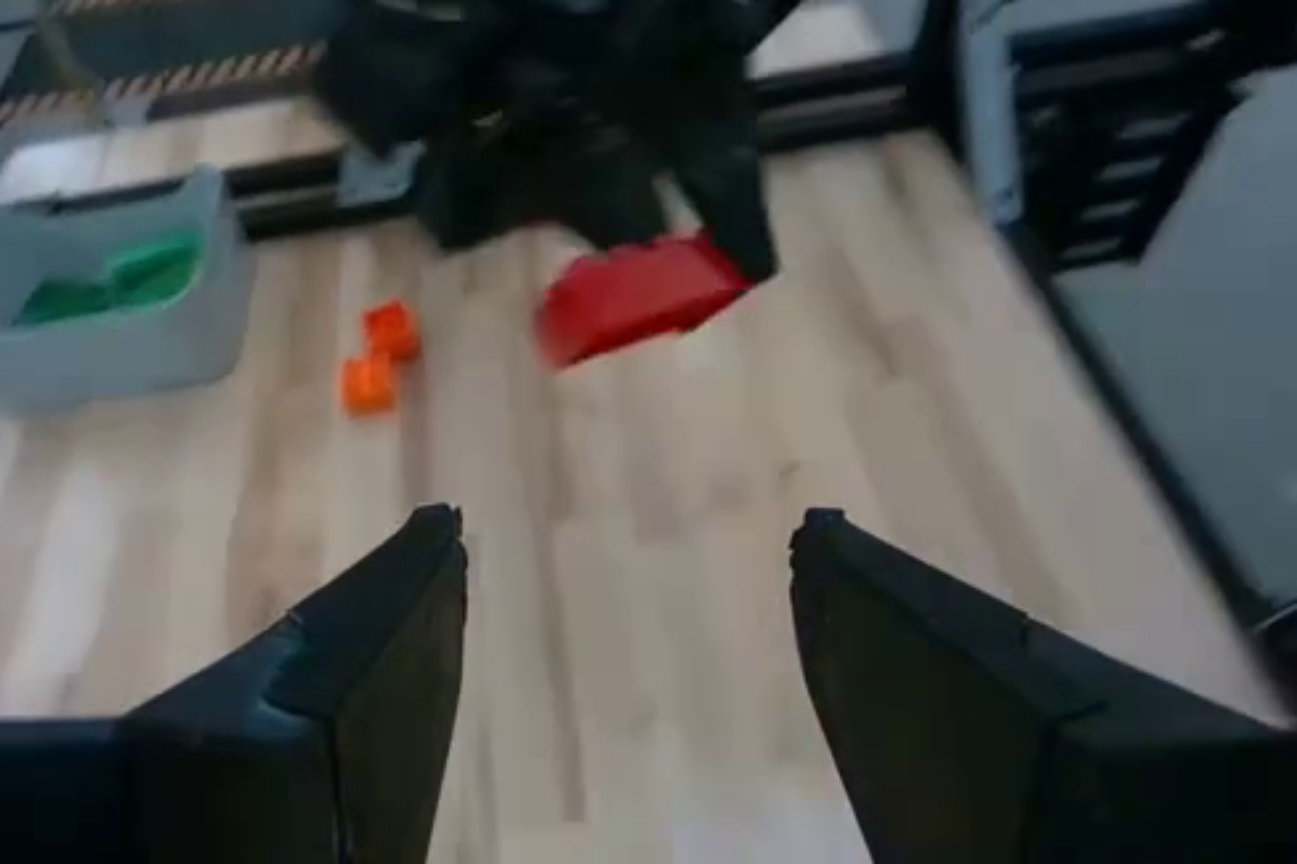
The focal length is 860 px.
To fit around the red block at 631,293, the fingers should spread 3 centimetres.
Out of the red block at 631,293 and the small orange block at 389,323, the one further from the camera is the small orange block.
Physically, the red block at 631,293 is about 6 centimetres in length.
